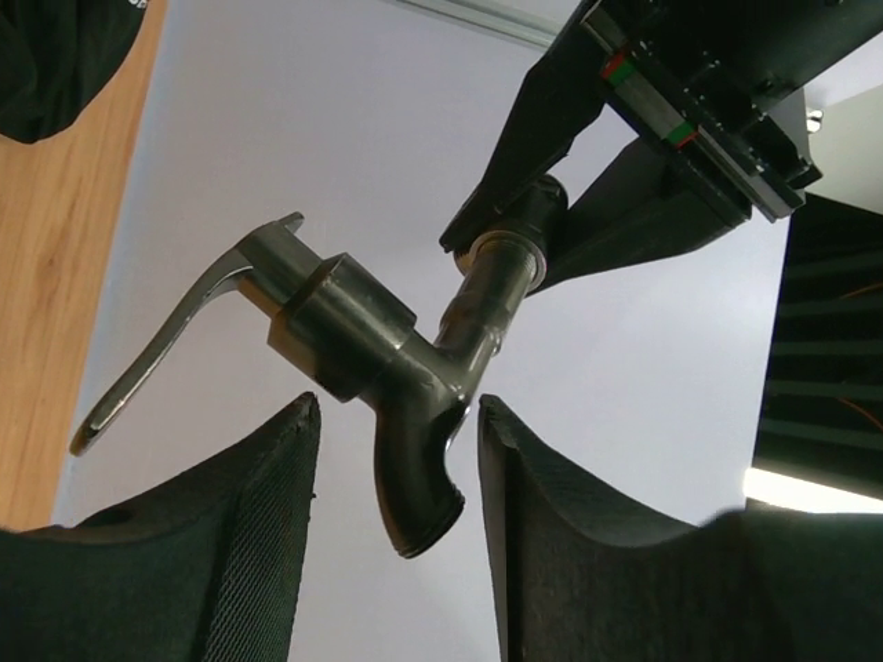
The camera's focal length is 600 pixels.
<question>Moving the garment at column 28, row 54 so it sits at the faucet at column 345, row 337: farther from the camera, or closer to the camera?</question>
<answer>closer</answer>
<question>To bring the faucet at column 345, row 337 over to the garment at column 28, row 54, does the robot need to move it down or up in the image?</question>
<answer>up</answer>
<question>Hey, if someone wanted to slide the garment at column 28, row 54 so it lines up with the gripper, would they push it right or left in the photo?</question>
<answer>right</answer>
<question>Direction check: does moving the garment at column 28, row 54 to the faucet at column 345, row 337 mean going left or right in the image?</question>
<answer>right</answer>
